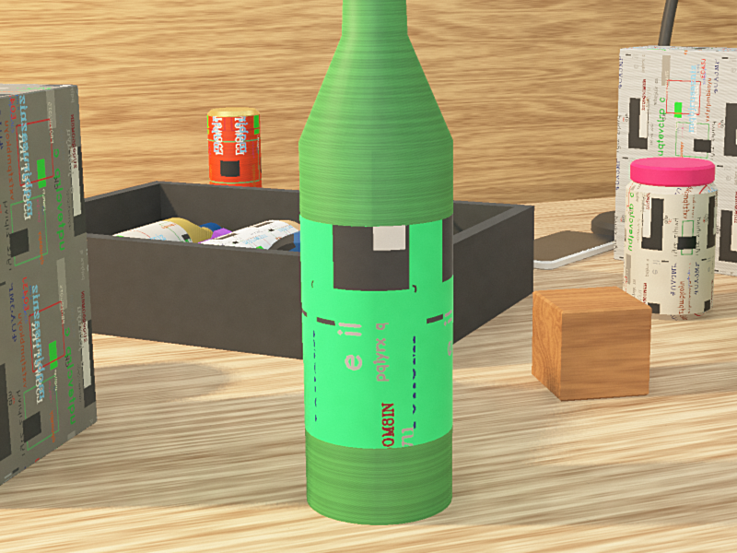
The true width of the cube at 590,343 is 3.1 inches.
The true width of the jar at 671,236 is 2.7 inches.
Along its longest axis, the jar at 671,236 measures 5.0 inches.
The camera sees the phone at 568,248 at a depth of 50.9 inches.
The z-distance from the camera to the cube at 590,343 is 33.6 inches.
